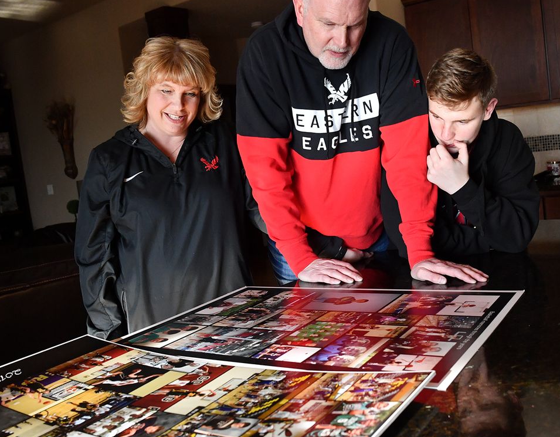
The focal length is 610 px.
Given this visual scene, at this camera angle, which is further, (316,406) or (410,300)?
(410,300)

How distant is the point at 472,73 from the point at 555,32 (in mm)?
2776

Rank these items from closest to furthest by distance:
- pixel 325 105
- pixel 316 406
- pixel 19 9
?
pixel 316 406
pixel 325 105
pixel 19 9

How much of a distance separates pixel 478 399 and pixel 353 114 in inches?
41.4

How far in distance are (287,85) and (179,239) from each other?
519 mm

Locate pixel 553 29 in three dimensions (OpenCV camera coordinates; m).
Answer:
(1.69, -1.17, 3.80)

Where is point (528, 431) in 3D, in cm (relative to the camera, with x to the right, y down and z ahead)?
(23, 20, 58)

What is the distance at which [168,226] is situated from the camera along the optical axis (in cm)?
171

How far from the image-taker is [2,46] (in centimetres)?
773

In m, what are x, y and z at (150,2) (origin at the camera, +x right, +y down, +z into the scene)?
(-1.23, -2.05, 5.79)

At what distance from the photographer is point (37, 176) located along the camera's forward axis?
779 centimetres

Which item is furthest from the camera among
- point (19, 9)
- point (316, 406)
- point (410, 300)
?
point (19, 9)

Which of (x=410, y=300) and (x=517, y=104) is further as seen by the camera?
(x=517, y=104)

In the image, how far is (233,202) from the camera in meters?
1.79

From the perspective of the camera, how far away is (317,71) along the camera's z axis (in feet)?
5.20

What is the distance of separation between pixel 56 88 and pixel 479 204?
6659 mm

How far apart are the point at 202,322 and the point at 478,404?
1.79 feet

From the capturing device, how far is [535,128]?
4297 millimetres

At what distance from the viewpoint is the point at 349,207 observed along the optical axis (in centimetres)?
166

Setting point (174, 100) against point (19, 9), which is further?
point (19, 9)

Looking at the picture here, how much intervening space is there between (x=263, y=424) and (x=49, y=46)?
7360 mm

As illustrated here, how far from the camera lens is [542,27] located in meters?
3.83

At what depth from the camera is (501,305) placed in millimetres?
972
